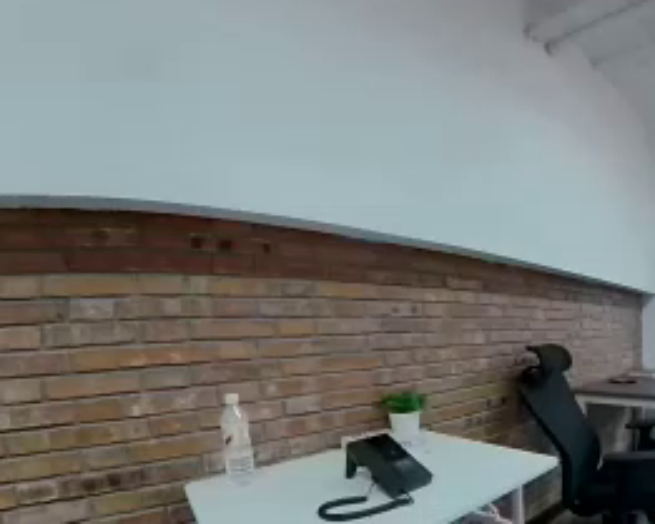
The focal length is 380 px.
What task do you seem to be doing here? No clear task; just viewing an office
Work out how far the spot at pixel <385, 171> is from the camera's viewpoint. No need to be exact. 1270 millimetres
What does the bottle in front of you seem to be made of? The bottle seems to be made of clear plastic.
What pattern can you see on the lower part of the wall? It has staggered rows of brown and tan bricks with visible joints between them.
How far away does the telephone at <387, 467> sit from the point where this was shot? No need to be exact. 771 millimetres
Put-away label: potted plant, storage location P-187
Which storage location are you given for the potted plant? The potted plant's storage location is P-187.
